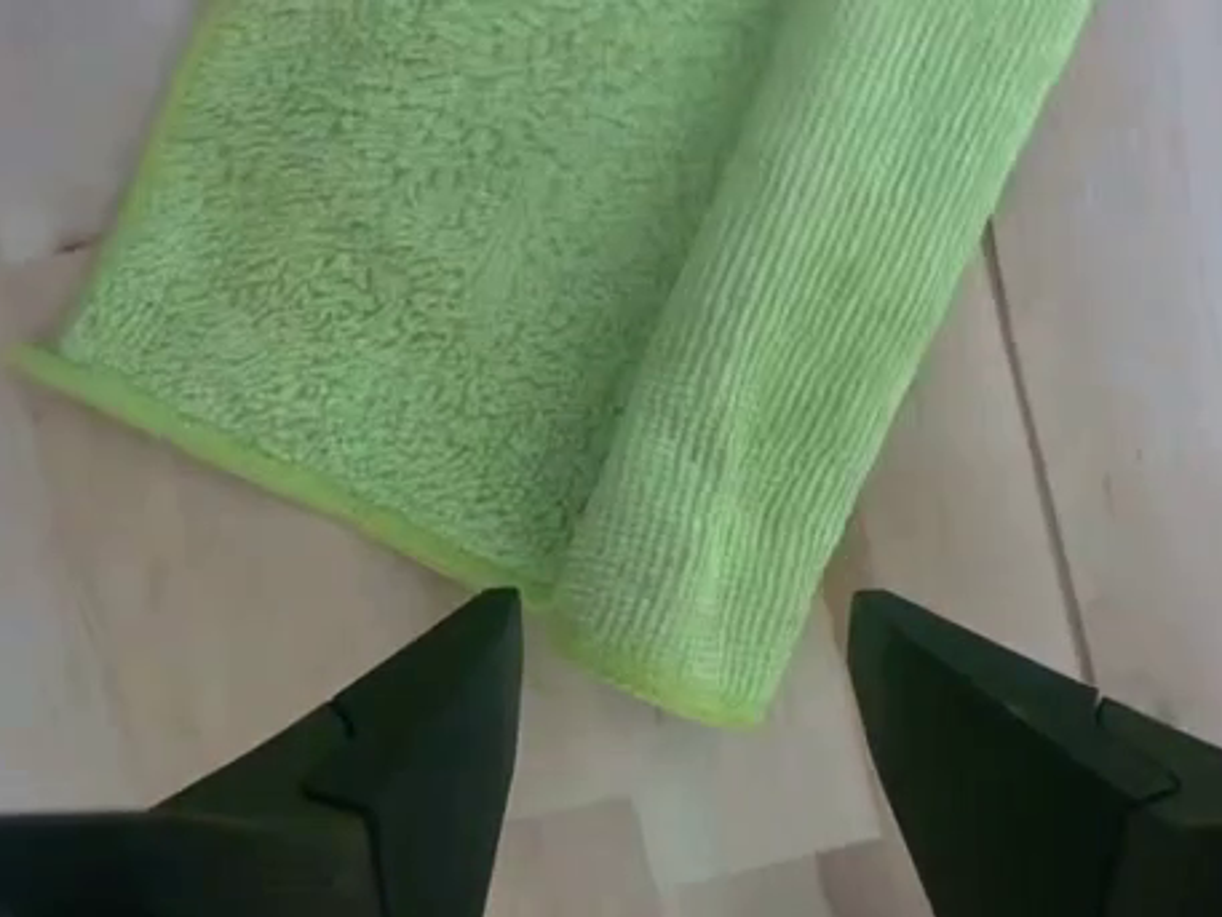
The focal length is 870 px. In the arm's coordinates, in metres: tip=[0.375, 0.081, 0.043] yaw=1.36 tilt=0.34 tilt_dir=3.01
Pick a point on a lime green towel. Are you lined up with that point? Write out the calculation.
Lime green towel: pixel (538, 249)
Spot straight below the gripper: (701, 588)
Error right in the picture ≈ -0.029 m
Error up in the picture ≈ 0.060 m
Picture right, in the arm's axes = (cos(yaw), sin(yaw)) = (cos(1.36), sin(1.36)) = (0.209, 0.978)
Picture up, in the arm's axes = (-sin(yaw), cos(yaw)) = (-0.978, 0.209)
Move = error right × picture right + error up × picture up = -0.029 × (0.209, 0.978) + 0.060 × (-0.978, 0.209) = (-0.065, -0.016) m
Target = tip + move = (0.375, 0.081) + (-0.065, -0.016) = (0.310, 0.065) m
Distance to move = √((-0.065)² + (-0.016)²) = 0.067 m
Lined up (within 0.02 m)? 0.067 ≥ 0.02, so no
